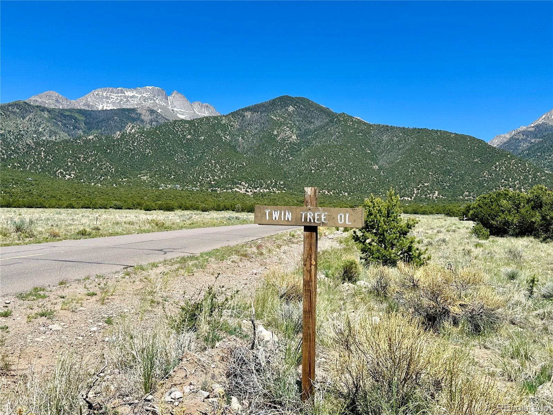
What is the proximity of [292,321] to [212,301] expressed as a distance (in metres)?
1.22

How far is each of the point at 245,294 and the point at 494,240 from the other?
600 inches

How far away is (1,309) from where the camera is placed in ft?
17.3

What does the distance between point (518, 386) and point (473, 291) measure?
8.88 feet

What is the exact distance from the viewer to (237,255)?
11.4 m

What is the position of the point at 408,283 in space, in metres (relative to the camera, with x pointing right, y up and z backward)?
(2.65, -1.52, -6.58)

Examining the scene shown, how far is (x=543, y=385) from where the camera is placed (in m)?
3.25

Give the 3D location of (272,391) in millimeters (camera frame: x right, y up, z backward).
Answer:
(-34, -1729, -3078)

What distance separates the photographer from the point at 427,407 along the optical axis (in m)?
2.80

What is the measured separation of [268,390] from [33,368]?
227cm

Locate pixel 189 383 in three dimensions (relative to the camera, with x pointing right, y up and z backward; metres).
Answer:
(-0.86, -1.74, -3.24)

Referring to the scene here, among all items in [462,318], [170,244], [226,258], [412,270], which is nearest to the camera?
[462,318]

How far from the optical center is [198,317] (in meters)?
4.42

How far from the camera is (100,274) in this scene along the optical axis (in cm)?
788

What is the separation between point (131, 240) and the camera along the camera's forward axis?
46.6 feet

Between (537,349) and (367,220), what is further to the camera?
(367,220)

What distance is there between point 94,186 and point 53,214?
5275 cm

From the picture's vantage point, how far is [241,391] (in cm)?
319

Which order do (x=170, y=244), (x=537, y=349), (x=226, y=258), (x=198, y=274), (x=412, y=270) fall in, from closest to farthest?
(x=537, y=349), (x=412, y=270), (x=198, y=274), (x=226, y=258), (x=170, y=244)

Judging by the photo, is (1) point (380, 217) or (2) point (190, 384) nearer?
(2) point (190, 384)

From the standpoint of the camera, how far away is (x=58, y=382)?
8.71 feet

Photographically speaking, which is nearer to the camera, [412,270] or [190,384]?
[190,384]

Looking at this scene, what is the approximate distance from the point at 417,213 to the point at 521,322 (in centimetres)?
5426
